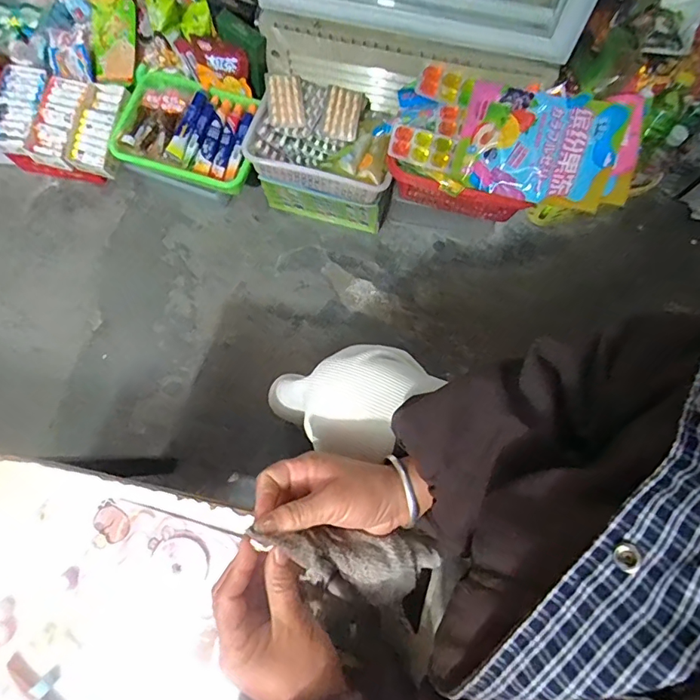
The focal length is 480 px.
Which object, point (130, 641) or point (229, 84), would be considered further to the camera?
point (229, 84)

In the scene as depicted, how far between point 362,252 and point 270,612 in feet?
2.528

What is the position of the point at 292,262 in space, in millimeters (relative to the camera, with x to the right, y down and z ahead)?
(-119, -182, 984)

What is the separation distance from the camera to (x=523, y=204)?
2.544 feet

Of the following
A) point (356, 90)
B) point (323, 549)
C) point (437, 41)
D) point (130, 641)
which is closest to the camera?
point (323, 549)

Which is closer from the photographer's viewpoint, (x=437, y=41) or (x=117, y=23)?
(x=437, y=41)

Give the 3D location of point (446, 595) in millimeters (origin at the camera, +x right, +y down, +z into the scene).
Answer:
(115, 290, 563)

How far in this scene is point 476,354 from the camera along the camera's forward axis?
95.6 centimetres

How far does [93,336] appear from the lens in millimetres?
949

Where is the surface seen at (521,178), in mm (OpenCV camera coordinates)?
(275, -275, 763)

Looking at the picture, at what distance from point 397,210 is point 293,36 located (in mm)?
344

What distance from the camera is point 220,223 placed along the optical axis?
1006mm

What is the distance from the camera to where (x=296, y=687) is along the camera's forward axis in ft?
0.973

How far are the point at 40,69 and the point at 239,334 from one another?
25.58 inches

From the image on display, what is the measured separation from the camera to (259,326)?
948 mm

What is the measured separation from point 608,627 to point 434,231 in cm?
85.7

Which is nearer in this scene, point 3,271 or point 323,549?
point 323,549

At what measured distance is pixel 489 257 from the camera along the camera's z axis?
97.8 centimetres

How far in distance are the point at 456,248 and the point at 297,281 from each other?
0.332 metres

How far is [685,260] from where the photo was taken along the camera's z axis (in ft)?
3.386

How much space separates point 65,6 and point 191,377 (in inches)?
31.16

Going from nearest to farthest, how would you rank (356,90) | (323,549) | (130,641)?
(323,549)
(130,641)
(356,90)

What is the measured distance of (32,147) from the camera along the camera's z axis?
915mm
